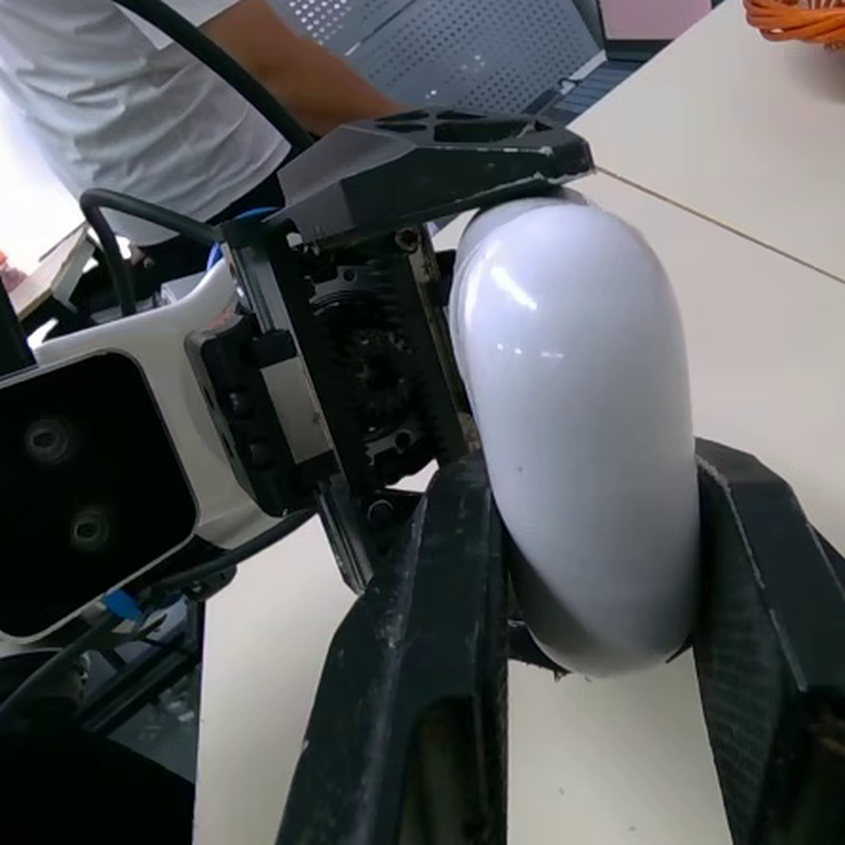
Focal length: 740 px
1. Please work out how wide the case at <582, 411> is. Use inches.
0.8 inches
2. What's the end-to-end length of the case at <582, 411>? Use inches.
2.3 inches
